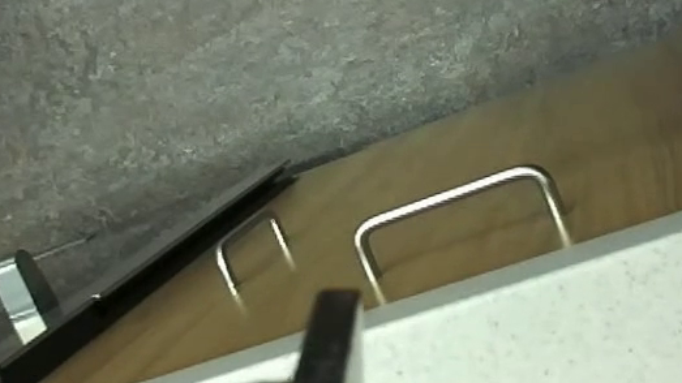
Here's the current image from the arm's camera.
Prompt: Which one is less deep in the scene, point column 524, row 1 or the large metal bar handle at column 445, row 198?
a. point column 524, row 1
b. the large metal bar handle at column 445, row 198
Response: b

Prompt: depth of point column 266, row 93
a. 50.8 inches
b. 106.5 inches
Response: a

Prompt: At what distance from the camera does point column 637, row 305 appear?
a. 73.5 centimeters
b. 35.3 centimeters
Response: b

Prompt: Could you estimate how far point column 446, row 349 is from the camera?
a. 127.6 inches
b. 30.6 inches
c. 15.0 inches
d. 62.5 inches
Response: c

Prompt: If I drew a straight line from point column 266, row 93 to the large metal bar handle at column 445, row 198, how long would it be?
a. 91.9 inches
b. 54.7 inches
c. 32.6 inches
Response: c

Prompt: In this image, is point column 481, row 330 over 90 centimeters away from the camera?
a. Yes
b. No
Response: b

